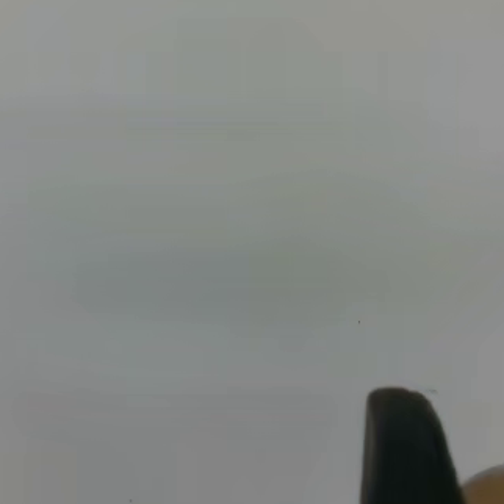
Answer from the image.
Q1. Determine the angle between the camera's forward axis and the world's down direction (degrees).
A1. ~24 degrees

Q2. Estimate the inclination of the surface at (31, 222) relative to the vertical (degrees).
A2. ~90 degrees

